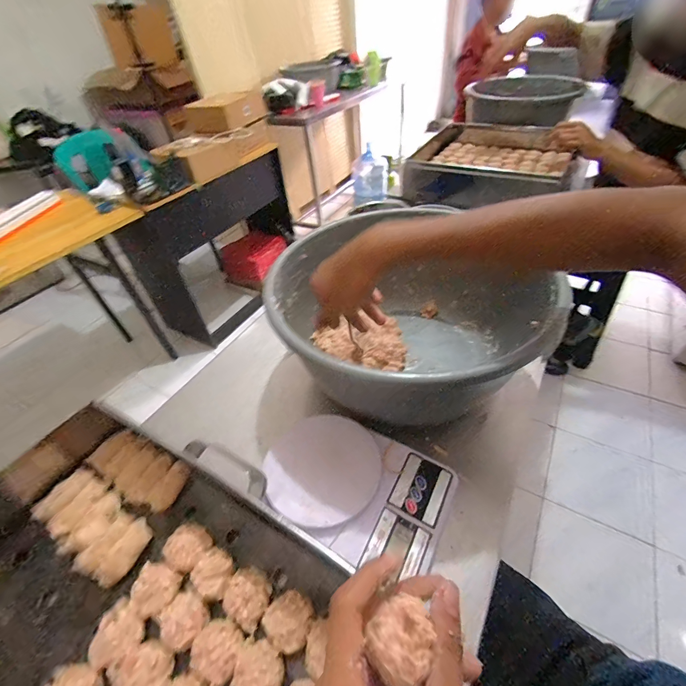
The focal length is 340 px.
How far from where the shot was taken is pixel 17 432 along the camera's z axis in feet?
5.343

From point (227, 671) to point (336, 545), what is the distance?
0.429 ft

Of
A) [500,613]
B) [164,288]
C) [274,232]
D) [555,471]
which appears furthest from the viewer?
[274,232]

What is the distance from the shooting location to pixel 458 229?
0.524m

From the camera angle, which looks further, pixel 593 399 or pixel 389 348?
pixel 593 399

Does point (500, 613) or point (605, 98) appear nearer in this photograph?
point (500, 613)

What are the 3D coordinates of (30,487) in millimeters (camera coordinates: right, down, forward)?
(-386, 178, 424)

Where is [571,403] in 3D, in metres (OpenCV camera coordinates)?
(0.952, 0.251, 1.431)

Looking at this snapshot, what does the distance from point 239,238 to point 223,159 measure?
2.283ft

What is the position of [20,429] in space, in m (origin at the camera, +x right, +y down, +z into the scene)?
(-1.532, 0.411, 1.636)

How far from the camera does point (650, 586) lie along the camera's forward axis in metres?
1.009

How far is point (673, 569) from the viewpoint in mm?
1015

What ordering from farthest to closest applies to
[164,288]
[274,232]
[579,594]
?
[274,232] > [164,288] > [579,594]

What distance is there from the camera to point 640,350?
1.568m

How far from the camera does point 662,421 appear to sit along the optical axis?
1.317 m

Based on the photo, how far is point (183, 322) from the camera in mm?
1878

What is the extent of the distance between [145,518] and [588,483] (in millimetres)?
1349

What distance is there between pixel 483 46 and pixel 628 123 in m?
0.740

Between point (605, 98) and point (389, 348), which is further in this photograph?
point (605, 98)

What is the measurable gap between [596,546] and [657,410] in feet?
2.047

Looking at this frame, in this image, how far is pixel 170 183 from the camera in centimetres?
139.8

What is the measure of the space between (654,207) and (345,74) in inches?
97.36

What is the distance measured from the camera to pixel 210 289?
86.35 inches
